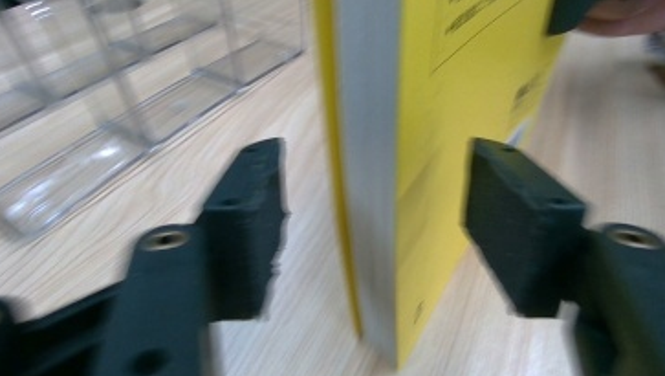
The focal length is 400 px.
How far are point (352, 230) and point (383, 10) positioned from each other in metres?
0.066

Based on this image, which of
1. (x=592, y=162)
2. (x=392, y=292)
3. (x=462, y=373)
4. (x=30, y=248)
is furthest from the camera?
(x=592, y=162)

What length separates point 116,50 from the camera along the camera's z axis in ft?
1.083

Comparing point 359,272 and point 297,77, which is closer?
point 359,272

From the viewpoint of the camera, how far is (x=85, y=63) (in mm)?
314

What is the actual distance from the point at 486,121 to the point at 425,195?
5.4 cm

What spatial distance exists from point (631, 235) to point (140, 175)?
230mm

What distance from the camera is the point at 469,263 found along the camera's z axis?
18.6 centimetres

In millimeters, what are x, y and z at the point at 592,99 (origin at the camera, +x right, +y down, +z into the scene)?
(193, -65, 284)

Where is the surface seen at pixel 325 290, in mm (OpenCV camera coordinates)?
(-3, 46, 178)

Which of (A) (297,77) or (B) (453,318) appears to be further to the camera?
(A) (297,77)

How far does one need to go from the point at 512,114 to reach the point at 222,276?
13.7 centimetres

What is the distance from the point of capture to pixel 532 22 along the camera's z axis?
0.136 m

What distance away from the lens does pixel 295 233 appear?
20.0 cm

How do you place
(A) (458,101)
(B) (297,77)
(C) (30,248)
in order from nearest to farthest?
(A) (458,101) → (C) (30,248) → (B) (297,77)

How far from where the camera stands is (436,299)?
17.0cm

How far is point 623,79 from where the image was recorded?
0.305 m

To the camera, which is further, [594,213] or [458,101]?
[594,213]

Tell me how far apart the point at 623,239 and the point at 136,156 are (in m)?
0.241

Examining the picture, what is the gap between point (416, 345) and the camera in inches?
6.31

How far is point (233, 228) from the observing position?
3.12 inches

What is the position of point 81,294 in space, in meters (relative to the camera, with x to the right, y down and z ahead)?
(-0.109, 0.046, 0.177)

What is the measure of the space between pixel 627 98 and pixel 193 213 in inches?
12.40
